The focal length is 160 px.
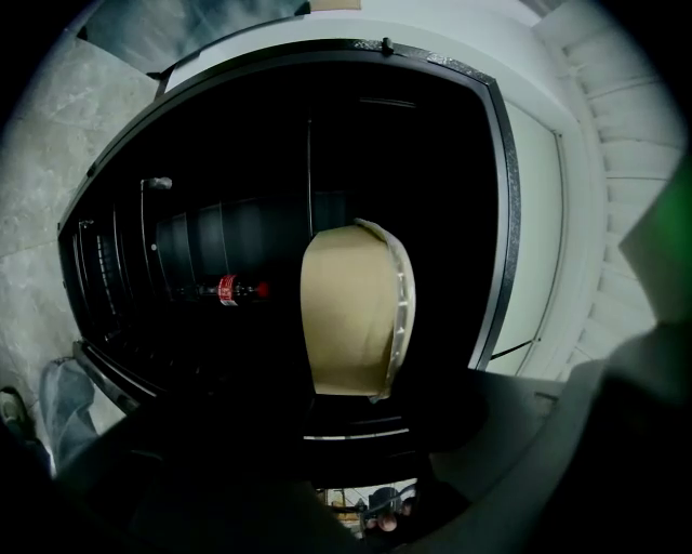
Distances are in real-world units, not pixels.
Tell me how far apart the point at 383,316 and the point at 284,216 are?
383mm

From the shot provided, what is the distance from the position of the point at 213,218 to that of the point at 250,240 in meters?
0.136

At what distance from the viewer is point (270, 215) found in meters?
0.372

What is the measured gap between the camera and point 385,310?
0.073m

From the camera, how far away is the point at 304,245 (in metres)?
0.396

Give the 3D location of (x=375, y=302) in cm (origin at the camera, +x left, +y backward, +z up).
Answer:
(-1.3, -7.4, -1.2)

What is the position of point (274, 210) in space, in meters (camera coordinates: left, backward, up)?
(0.182, -0.368, 0.164)

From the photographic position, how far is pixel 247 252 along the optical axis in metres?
0.395

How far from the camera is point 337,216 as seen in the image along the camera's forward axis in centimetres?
38.3

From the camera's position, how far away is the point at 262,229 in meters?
0.380

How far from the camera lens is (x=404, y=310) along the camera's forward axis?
0.240 feet

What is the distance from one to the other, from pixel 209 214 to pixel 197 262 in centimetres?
15.3

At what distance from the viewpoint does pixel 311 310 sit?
7.6cm

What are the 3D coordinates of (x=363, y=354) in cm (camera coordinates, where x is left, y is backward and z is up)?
(-0.8, -7.7, -3.9)

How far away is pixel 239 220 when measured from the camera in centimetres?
36.9
